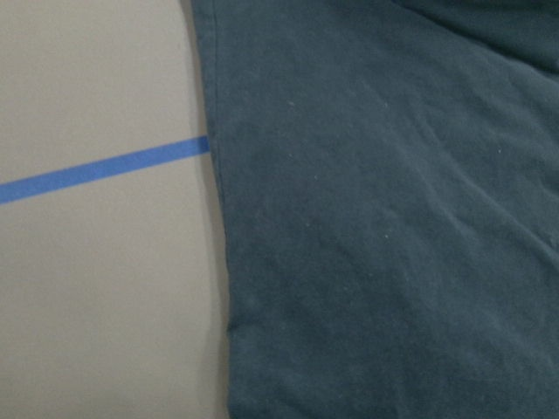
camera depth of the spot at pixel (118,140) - 206 millimetres
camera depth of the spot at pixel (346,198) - 204 millimetres
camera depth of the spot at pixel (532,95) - 248 millimetres
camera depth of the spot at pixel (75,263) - 182 millimetres
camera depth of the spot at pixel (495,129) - 236 millimetres
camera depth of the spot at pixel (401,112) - 233 millimetres
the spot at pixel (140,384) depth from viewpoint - 170 millimetres
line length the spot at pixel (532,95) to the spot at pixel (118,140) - 243 millimetres
